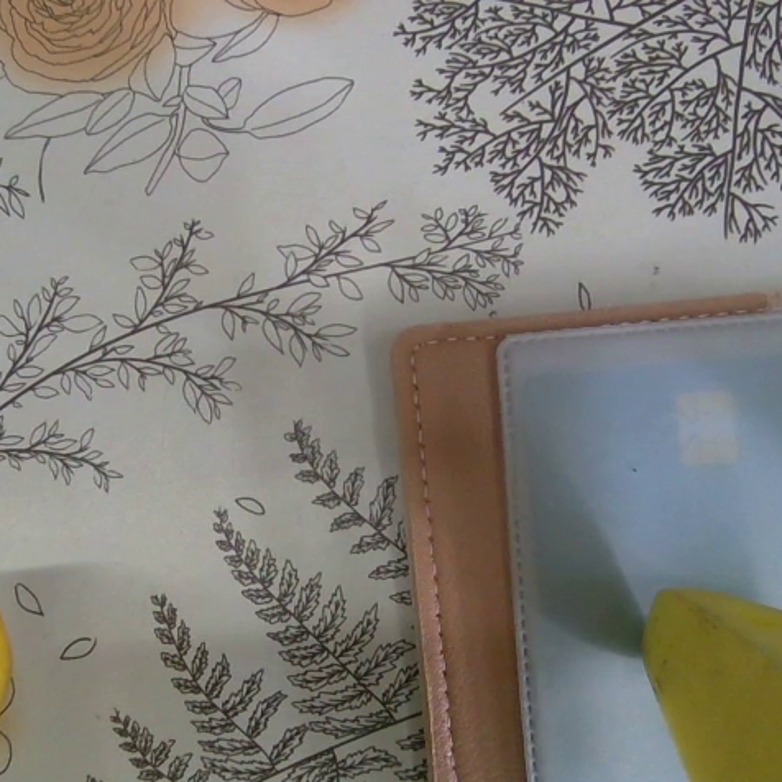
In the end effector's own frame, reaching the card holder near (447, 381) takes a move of 0.020 m right, 0.027 m up and 0.027 m forward.
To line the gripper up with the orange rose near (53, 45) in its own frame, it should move 0.051 m left and 0.079 m up.
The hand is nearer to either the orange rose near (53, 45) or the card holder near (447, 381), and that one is the card holder.
